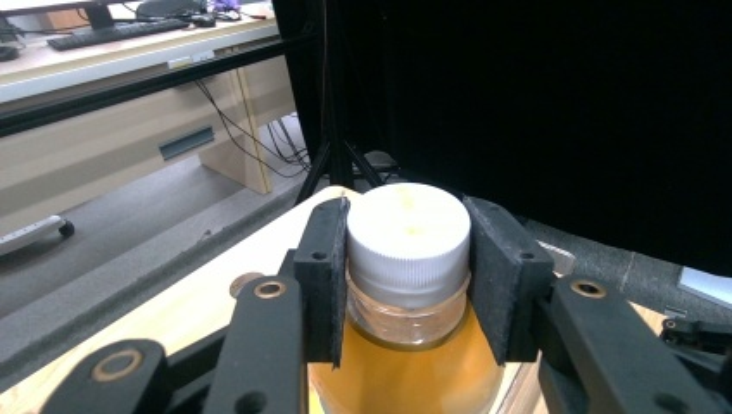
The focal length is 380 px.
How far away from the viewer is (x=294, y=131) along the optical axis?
6.220ft

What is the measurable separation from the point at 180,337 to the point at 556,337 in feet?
1.520

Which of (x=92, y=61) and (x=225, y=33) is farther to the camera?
(x=225, y=33)

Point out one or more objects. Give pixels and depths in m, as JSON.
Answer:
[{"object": "white ribbed cap", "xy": [408, 230], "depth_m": 0.085}]

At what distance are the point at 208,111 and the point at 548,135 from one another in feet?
4.034

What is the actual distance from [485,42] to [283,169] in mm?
1128

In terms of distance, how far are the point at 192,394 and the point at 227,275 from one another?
0.486 m

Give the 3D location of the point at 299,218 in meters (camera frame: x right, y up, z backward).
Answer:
(-0.109, -0.018, -0.610)

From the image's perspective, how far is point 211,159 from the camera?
2.001 metres

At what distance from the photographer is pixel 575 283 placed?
0.068 metres

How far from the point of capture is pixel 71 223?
5.365ft

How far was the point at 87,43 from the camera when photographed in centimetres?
128.7

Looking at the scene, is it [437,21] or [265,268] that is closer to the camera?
[265,268]

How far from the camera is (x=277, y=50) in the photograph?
49.14 inches

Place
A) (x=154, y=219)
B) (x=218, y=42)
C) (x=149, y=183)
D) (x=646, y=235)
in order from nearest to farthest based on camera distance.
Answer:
(x=646, y=235)
(x=218, y=42)
(x=154, y=219)
(x=149, y=183)

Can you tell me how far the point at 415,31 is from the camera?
1292mm

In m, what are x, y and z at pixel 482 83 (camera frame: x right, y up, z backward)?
(0.377, 0.403, -1.216)

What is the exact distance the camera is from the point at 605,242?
1188 millimetres
